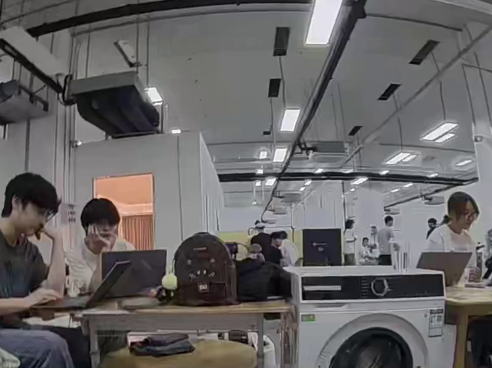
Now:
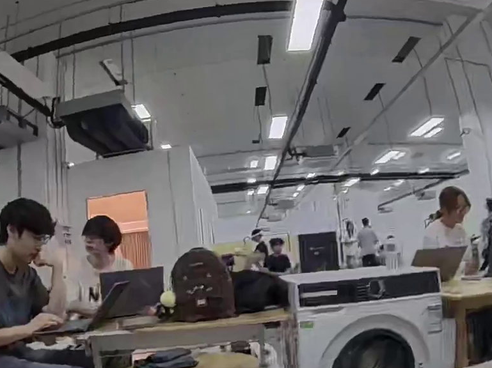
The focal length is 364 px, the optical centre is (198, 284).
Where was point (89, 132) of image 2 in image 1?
[99, 112]
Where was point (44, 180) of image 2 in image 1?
[52, 157]
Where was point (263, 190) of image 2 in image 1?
[271, 182]
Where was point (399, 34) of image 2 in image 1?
[418, 36]
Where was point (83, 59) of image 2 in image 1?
[98, 39]
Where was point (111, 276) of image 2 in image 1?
[113, 256]
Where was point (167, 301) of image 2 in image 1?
[169, 284]
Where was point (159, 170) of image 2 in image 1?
[168, 155]
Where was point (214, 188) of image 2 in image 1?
[221, 176]
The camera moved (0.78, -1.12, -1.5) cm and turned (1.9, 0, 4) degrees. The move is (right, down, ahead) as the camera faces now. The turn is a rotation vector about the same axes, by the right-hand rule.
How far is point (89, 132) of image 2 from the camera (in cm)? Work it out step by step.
Same point in image 1: (99, 112)
Lens distortion: too large to triangulate
Depth by eye: about 508.6 cm
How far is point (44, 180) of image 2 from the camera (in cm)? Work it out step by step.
Same point in image 1: (52, 157)
Lens distortion: too large to triangulate
Depth by eye: about 559.7 cm
